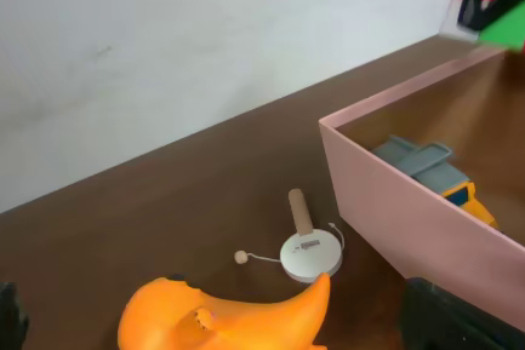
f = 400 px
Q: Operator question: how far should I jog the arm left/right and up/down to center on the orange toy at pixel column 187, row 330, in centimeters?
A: Centering the claw on the orange toy means moving it 1.6 cm to the left and 12.1 cm down.
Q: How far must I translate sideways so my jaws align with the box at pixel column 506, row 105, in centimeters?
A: For the fingers to line up with the box, the hand should shift 25.7 cm to the right.
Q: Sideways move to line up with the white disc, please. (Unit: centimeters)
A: Taken left-right from the claw, the white disc is located 8.0 cm to the right.
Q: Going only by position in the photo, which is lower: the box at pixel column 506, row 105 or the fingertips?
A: The fingertips are lower in the photo.
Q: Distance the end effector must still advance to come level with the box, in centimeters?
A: Looking down the gripper's axis, the fingertips are behind the box by 26.1 cm.
